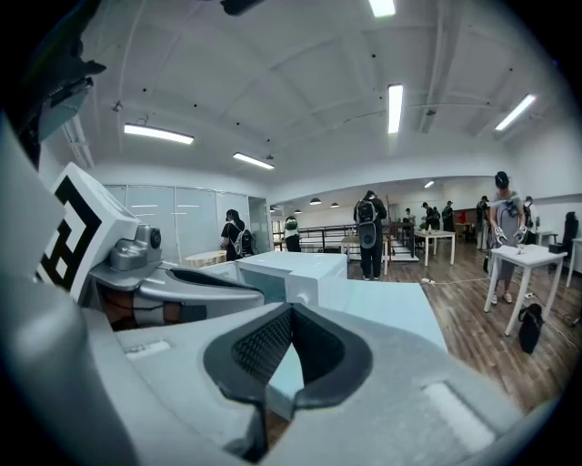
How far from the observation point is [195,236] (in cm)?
294.2

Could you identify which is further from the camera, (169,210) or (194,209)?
(194,209)

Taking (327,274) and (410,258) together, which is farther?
(410,258)

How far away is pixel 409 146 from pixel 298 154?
11.014ft

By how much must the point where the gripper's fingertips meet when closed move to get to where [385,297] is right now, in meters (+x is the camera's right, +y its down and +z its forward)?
(0.489, 0.280, 0.493)

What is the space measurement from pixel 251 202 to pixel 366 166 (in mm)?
3860

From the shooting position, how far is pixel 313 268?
434 mm

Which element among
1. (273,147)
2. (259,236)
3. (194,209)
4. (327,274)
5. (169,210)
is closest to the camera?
(327,274)

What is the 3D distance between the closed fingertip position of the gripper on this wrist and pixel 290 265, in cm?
37.9

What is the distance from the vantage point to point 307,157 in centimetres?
418.2

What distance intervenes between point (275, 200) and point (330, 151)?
255.0cm

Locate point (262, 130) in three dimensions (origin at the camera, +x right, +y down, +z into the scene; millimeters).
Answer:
(-777, -2631, 2981)

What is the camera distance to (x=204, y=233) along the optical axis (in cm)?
312.9

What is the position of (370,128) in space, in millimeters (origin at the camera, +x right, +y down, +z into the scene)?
(2044, -2752, 2795)

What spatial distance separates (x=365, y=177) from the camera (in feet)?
11.036

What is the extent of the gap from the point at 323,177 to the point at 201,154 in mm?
3551

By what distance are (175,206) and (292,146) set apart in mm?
3594

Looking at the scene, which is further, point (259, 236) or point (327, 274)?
point (259, 236)

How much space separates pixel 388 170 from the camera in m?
3.002

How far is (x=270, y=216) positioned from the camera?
5.153m

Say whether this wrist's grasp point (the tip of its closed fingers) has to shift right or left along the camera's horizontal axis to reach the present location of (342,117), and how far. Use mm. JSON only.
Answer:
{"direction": "right", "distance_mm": 1191}

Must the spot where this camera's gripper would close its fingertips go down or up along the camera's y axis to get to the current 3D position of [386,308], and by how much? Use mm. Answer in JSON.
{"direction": "down", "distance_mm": 287}

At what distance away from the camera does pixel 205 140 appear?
271.9 centimetres

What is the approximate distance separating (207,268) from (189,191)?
3.357 metres

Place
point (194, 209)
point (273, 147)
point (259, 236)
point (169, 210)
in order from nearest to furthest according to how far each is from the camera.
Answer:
1. point (169, 210)
2. point (194, 209)
3. point (273, 147)
4. point (259, 236)

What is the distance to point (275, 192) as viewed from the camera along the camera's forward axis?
198.56 inches

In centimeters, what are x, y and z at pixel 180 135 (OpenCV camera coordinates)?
(-179.9, -157.7, 154.0)
